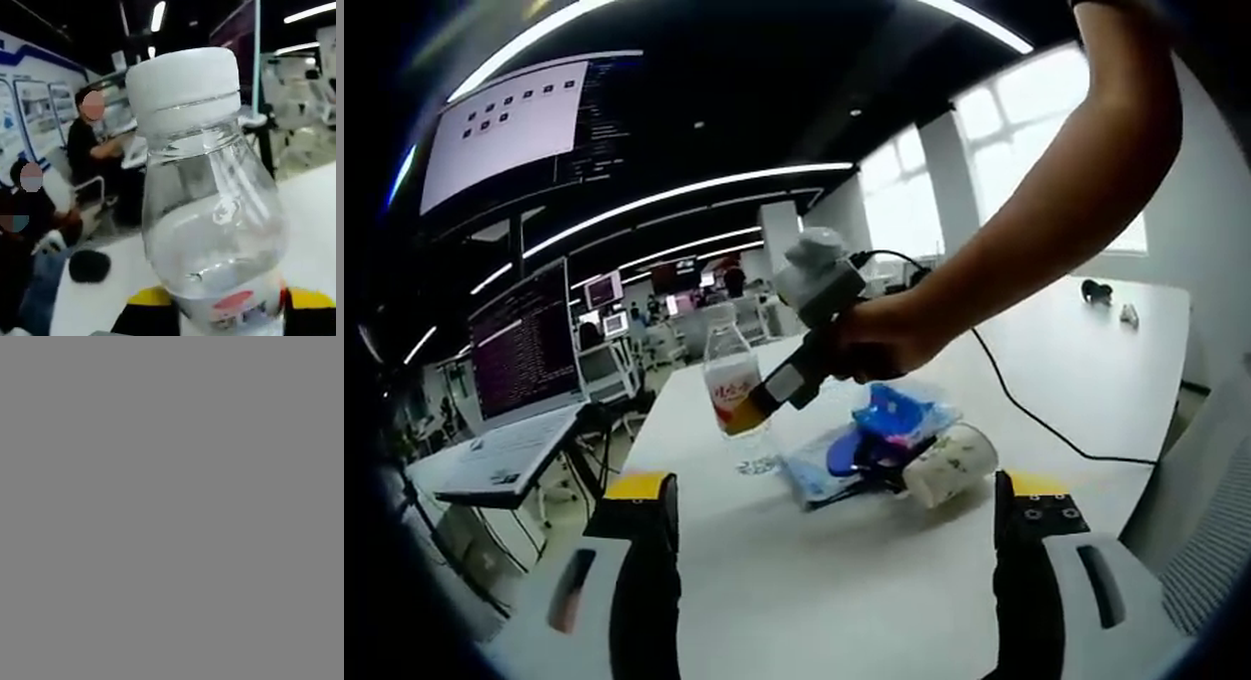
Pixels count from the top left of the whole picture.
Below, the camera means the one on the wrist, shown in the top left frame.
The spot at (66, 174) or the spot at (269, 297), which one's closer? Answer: spot at (269, 297)
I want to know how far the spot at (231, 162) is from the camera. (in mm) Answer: 59
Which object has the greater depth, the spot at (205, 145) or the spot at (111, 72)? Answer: spot at (111, 72)
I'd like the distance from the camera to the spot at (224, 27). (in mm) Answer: 452
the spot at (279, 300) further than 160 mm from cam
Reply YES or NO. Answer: NO
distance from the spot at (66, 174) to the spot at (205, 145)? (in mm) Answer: 1832
